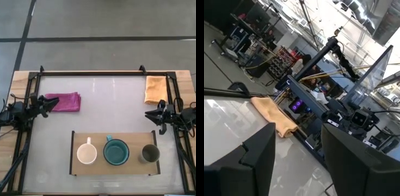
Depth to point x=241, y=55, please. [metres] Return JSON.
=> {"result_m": 3.94}
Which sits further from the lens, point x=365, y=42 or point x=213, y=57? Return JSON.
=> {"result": "point x=365, y=42"}
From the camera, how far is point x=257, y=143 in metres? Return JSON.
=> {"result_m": 0.07}
